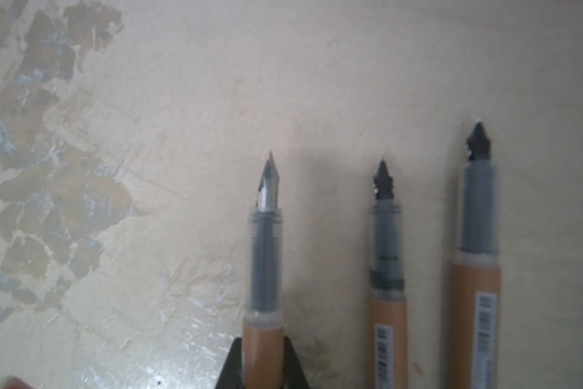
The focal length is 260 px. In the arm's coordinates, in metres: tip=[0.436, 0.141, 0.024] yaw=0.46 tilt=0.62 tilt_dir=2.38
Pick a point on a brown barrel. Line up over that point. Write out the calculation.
Brown barrel: pixel (262, 334)
Spot straight below the gripper: (261, 348)
Gap right in the picture ≈ 0.008 m
Gap up in the picture ≈ 0.016 m
Picture right, in the arm's axes = (cos(yaw), sin(yaw)) = (cos(0.46), sin(0.46)) = (0.896, 0.444)
Picture up, in the arm's axes = (-sin(yaw), cos(yaw)) = (-0.444, 0.896)
Move = gap right × picture right + gap up × picture up = 0.008 × (0.896, 0.444) + 0.016 × (-0.444, 0.896) = (0.000, 0.018) m
Target = tip + move = (0.436, 0.141) + (0.000, 0.018) = (0.436, 0.159) m
Length of the move = √(0.000² + 0.018²) = 0.018 m
Already lined up (within 0.02 m)? 0.018 < 0.02, so yes
